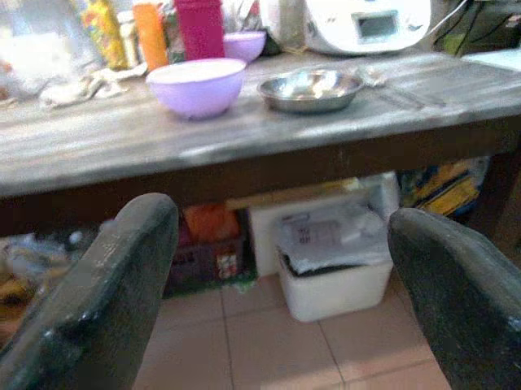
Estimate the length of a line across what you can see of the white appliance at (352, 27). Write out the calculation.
Real size ≈ 29.2 cm
Edge pixels: (304, 27), (428, 27)
Apparent size = 428 − 304 = 124 px
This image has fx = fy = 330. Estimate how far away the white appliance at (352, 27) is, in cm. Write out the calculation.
Distance from the camera = focal length × real size ÷ apparent size = 330 × 29.2 ÷ 124 = 77.7 cm
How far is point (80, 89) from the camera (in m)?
0.645
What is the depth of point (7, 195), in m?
0.367
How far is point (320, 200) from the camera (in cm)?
103.6
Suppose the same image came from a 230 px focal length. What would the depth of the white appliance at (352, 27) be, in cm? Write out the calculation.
Distance from the camera = focal length × real size ÷ apparent size = 230 × 29.2 ÷ 124 = 54.2 cm
